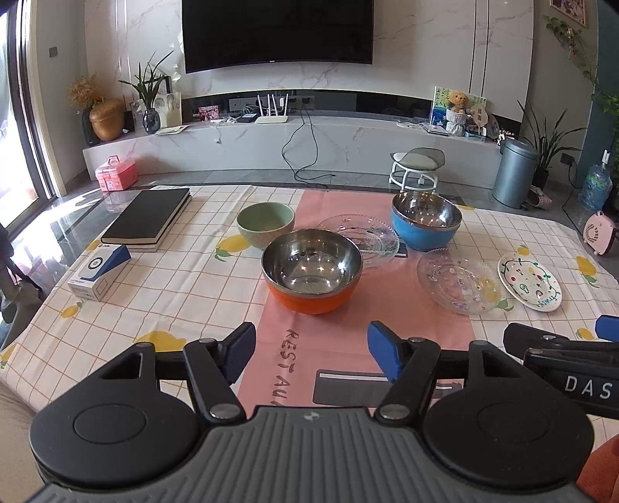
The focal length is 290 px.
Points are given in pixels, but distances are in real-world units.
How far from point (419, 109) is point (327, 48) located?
709mm

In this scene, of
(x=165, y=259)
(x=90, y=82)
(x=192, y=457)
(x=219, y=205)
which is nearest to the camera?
(x=192, y=457)

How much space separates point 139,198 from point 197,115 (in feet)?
4.94

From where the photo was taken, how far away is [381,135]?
5.026ft

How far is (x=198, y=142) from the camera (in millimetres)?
1653

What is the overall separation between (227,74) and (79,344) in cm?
184.2

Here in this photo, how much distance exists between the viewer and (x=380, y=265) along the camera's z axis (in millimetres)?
448

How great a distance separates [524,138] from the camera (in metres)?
1.41

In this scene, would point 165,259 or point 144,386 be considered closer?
point 144,386

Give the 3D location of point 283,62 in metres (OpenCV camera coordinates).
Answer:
(-0.156, -1.166, 1.432)

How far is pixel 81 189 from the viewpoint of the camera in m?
1.76

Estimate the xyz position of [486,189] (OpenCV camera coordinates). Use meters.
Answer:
(1.161, -0.451, 1.607)

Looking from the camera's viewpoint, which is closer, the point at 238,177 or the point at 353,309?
the point at 353,309

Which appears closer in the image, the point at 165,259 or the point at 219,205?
the point at 165,259

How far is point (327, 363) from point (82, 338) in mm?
361

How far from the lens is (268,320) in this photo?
1.204 feet

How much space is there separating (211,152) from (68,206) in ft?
4.00

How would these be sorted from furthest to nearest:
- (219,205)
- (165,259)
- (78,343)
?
(219,205) → (165,259) → (78,343)

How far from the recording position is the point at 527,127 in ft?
4.84

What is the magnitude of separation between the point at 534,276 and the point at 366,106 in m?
1.60

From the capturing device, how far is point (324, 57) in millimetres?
1389

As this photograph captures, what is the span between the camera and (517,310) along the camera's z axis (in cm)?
36.5

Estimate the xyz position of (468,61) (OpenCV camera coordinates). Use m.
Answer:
(1.014, -1.256, 1.321)
